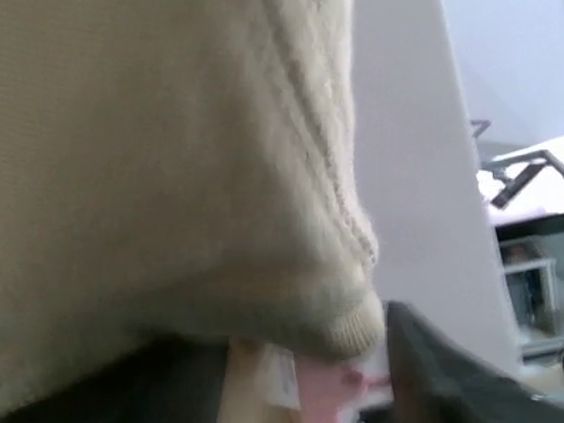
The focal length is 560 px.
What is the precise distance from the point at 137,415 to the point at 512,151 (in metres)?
2.054

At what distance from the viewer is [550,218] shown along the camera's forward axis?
141.51 inches

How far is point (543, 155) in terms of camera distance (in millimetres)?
1932

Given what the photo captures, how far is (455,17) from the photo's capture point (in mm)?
1810

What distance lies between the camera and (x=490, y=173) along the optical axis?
1985 mm

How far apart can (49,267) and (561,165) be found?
1.947 m

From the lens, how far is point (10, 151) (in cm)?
8.8

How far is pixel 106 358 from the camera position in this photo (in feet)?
0.337

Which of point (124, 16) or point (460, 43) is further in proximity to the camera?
point (460, 43)

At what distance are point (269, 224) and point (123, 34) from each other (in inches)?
1.33

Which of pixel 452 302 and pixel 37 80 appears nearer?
pixel 37 80

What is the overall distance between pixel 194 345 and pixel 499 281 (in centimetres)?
72.3

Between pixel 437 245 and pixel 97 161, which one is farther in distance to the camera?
pixel 437 245

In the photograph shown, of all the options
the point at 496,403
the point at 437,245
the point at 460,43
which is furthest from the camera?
the point at 460,43

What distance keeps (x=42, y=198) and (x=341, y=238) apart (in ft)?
0.154

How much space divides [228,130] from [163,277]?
0.027 meters

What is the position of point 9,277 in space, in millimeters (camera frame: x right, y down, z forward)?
(-44, 11, 93)

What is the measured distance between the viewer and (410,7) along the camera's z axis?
65.8 centimetres

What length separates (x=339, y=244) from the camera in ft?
0.285

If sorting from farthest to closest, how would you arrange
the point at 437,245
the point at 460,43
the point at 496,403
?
1. the point at 460,43
2. the point at 437,245
3. the point at 496,403

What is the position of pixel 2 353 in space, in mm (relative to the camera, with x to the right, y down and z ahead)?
(-48, 25, 98)

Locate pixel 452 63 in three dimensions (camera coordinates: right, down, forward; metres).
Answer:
(0.206, -0.179, 0.672)

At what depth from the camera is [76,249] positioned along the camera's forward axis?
0.092 metres
